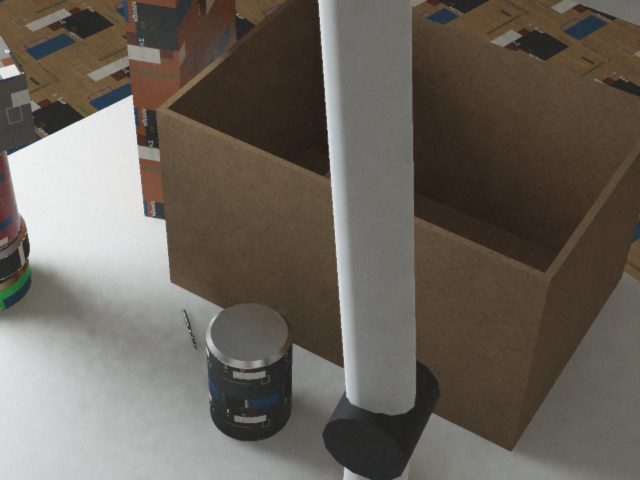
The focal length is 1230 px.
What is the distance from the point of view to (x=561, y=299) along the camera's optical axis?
3.337 ft

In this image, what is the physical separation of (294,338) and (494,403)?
0.212 metres

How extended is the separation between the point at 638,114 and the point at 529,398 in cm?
27.9

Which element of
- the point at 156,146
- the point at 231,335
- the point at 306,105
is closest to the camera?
the point at 231,335

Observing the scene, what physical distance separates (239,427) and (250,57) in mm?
355

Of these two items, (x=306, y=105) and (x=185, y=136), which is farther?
(x=306, y=105)

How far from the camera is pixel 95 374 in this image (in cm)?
115.0

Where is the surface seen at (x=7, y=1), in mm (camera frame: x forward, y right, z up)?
(2958, -753, 574)

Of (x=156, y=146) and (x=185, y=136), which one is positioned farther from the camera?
(x=156, y=146)

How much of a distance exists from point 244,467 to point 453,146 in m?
0.406

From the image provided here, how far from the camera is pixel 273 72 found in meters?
1.236

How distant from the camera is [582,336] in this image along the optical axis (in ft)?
3.904

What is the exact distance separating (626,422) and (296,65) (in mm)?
486

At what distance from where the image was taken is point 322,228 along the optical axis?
1.056 metres

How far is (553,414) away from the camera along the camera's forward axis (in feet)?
3.709

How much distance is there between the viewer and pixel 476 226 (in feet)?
4.277

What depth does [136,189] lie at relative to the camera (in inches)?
52.59

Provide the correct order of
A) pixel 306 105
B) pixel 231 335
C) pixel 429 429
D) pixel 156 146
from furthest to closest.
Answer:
pixel 306 105
pixel 156 146
pixel 429 429
pixel 231 335

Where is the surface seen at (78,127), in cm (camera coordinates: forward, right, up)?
(140.9, -27.7, 12.9)

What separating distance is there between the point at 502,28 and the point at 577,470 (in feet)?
6.521

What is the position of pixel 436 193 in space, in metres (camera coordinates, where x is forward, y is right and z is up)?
(1.323, 0.125, 0.050)

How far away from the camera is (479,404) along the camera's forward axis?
1.083m
